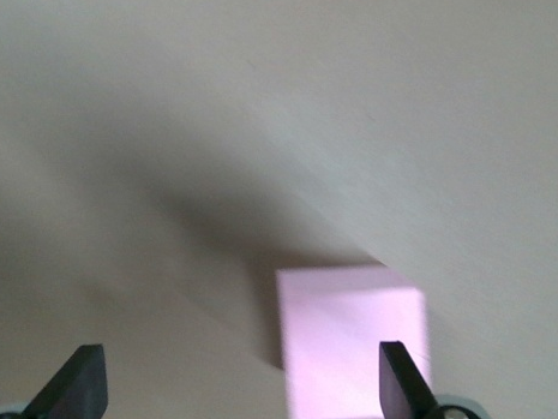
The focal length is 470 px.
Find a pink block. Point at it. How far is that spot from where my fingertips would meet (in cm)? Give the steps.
Where the fingertips would meet: at (243, 349), depth ≈ 16.4 cm
Pink block: at (339, 311), depth ≈ 20.7 cm
Forward = object depth − fingertip depth = 20.7 − 16.4 = 4.3 cm
Right of the fingertips ≈ 4.0 cm
Down from the fingertips ≈ -0.2 cm
Total distance = √(forward² + right² + down²) = √(4.3² + 4.0² + (-0.2)²) = 5.9 cm
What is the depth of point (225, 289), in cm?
26.6
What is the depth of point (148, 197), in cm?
26.6
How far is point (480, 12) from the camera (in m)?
0.27
